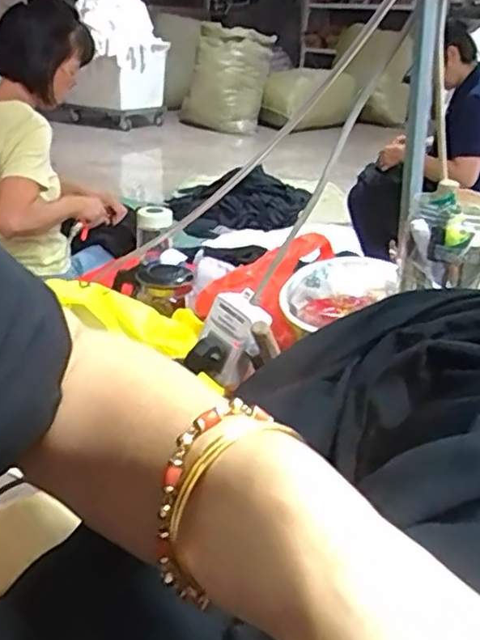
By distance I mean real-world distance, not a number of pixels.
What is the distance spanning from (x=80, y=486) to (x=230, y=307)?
40.1 cm

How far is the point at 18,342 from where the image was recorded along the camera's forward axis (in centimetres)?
28.0

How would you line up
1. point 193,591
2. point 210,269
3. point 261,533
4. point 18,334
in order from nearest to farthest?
point 261,533 < point 193,591 < point 18,334 < point 210,269

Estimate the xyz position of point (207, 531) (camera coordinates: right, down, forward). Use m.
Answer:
(-0.011, 0.067, 0.215)

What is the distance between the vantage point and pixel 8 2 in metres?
1.466

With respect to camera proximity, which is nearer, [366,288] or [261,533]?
[261,533]

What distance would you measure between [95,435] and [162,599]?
8.9cm

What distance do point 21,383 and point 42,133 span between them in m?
1.333

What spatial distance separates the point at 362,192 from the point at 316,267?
5.553ft

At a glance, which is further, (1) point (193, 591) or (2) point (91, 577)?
(2) point (91, 577)

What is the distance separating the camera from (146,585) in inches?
12.17

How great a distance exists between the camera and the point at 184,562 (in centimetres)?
22.9

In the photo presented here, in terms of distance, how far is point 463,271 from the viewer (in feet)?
1.938

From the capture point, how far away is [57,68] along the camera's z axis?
1.490 meters

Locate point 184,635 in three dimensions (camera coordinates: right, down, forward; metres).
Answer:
(-0.025, 0.139, 0.300)

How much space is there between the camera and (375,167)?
7.581ft

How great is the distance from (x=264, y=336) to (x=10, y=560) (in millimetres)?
305

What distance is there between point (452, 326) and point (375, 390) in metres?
0.074

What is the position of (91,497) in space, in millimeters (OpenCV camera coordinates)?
(-66, 78, 294)

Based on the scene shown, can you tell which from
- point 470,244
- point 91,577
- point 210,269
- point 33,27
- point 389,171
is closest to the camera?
point 91,577

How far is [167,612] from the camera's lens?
30.5 centimetres

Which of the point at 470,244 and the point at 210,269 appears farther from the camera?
the point at 210,269

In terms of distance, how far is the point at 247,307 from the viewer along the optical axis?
26.76 inches
